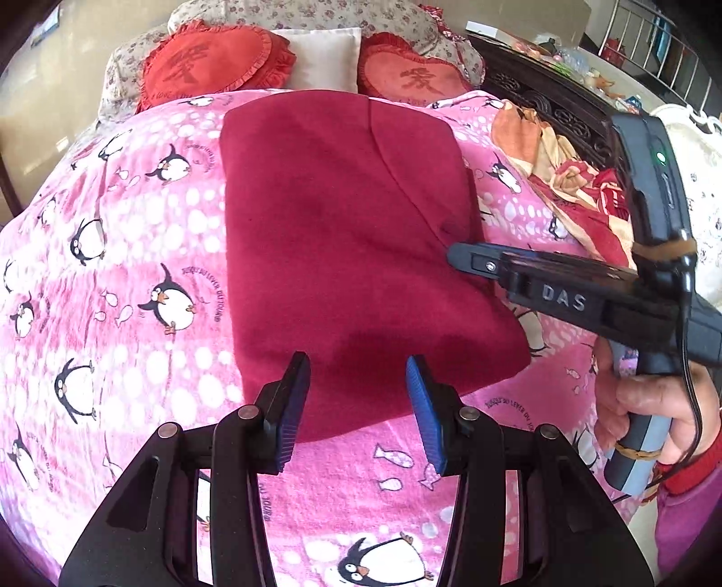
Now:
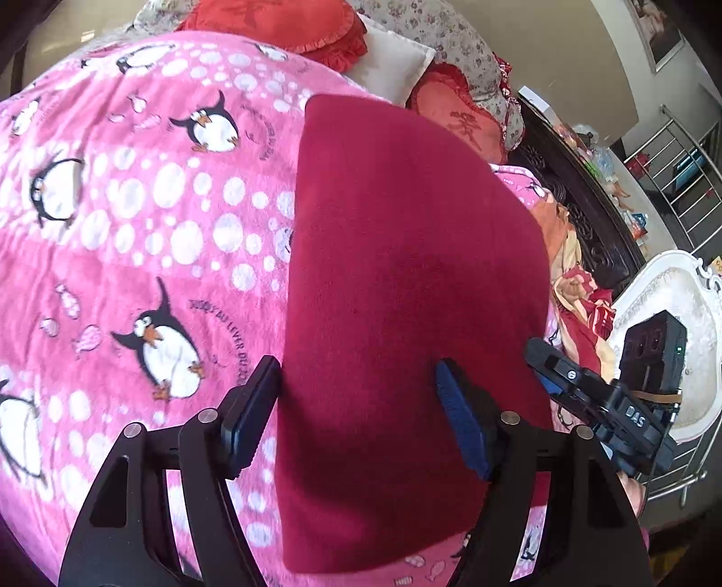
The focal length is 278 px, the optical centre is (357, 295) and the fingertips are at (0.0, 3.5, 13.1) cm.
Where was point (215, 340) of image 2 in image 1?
[201, 288]
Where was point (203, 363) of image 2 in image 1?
[195, 304]
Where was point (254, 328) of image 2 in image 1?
[224, 272]
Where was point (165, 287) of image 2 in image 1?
[166, 267]
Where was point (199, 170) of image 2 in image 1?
[169, 194]
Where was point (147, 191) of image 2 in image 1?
[143, 219]
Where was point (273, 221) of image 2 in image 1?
[221, 204]
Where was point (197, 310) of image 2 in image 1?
[187, 273]
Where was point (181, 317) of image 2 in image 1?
[178, 281]
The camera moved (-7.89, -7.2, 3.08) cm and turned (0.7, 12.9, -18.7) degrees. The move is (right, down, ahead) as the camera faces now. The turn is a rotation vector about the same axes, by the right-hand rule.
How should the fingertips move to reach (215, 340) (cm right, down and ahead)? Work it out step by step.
Match in image 1: (201, 288)
Lens distortion: too large to triangulate
Estimated depth ≈ 13.0 cm
Right of the camera ≈ -7.3 cm
Down from the camera ≈ 2.4 cm
Offset = (right, down, depth) − fingertips = (-7.3, 2.4, 13.0) − (0.0, 3.5, 13.1) = (-7.3, -1.1, -0.1) cm
Would closing now pinch that exact spot? no
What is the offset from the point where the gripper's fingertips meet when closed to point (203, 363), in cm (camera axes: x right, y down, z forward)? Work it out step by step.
Match in image 1: (195, 304)
Lens distortion: too large to triangulate
Estimated depth ≈ 12.3 cm
Right of the camera ≈ -7.8 cm
Down from the camera ≈ 3.5 cm
Offset = (right, down, depth) − fingertips = (-7.8, 3.5, 12.3) − (0.0, 3.5, 13.1) = (-7.8, 0.0, -0.8) cm
Would closing now pinch that exact spot? no
